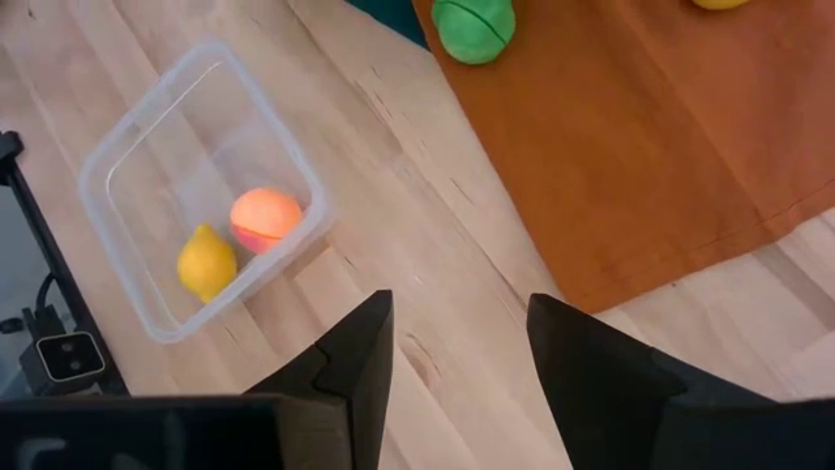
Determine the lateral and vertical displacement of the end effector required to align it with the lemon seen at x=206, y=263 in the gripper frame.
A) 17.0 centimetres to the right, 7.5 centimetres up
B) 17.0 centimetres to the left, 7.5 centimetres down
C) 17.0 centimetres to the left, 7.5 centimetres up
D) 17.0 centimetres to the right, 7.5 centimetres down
B
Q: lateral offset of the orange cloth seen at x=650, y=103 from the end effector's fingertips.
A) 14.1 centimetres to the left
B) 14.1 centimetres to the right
B
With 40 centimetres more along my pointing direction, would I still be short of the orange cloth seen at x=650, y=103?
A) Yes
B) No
B
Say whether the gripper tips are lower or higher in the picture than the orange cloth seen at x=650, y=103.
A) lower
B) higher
A
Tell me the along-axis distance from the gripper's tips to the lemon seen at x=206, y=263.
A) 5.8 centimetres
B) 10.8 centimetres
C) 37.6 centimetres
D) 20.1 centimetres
D
